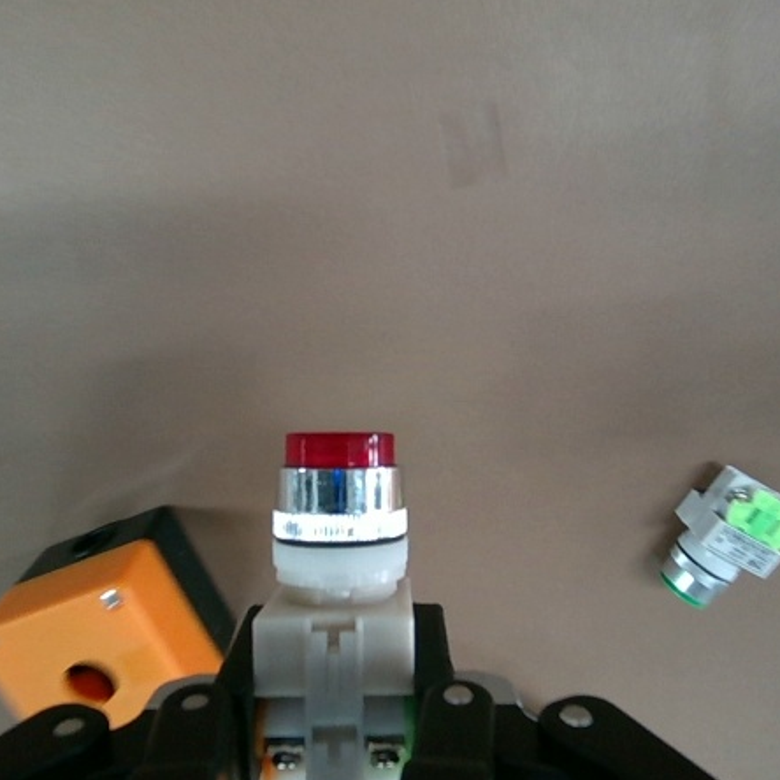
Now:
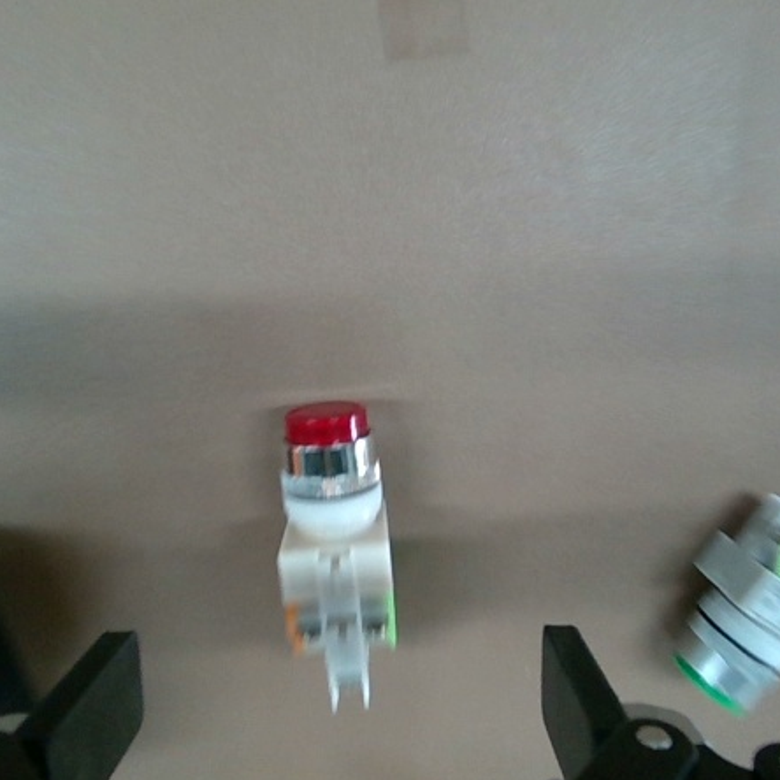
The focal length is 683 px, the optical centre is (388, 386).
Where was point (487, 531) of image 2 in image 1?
[530, 495]
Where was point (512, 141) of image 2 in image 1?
[542, 238]
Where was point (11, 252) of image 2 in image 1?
[203, 332]
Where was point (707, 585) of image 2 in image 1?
[682, 526]
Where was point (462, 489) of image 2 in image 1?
[512, 469]
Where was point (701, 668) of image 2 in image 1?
[676, 581]
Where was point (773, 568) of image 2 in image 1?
[725, 517]
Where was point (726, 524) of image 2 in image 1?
[697, 483]
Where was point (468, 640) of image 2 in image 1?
[518, 566]
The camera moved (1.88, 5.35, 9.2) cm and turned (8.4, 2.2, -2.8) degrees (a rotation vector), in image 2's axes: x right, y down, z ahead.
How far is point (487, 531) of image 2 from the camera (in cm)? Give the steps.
Same point in image 1: (530, 495)
Lens distortion: small
Corrected for the turn = (530, 495) rotated by (-8.4, -2.2, 2.8) degrees = (499, 606)
Disparity in y = 606 - 531 = 75 px
Pixels from centre = 606 - 386 = 220 px
Depth = (focal length · move down - pixels from centre · move ahead) / disparity = (683 · 5.35 - 220 · 9.2) / 75 = (3654.05 - 2024) / 75 = 1630.05 / 75 = 21.7 cm
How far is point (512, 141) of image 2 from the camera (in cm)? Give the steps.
Same point in image 1: (542, 238)
Lens distortion: small
Corrected for the turn = (542, 238) rotated by (-8.4, -2.2, 2.8) degrees = (516, 348)
Disparity in y = 348 - 141 = 207 px
Pixels from centre = 348 - 386 = -38 px
Depth = (focal length · move down - pixels from centre · move ahead) / disparity = (683 · 5.35 - (-38) · 9.2) / 207 = (3654.05 - (-349.6)) / 207 = 4003.65 / 207 = 19.3 cm
